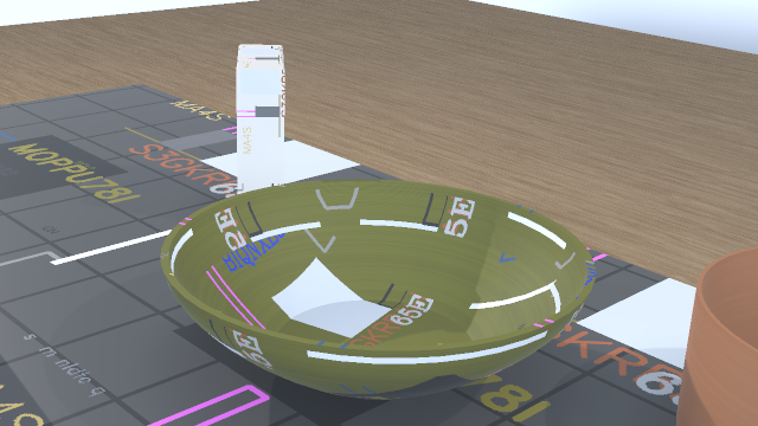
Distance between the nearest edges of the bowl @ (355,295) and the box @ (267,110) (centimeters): 6.0 centimeters
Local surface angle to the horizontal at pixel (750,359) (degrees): 90 deg
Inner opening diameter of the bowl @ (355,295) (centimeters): 16.5 centimeters
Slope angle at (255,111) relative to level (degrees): 90 deg
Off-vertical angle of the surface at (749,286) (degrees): 0 deg
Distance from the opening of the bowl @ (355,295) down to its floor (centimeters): 4.3 centimeters
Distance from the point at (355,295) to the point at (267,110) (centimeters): 12.2 centimeters
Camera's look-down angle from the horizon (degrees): 21 deg
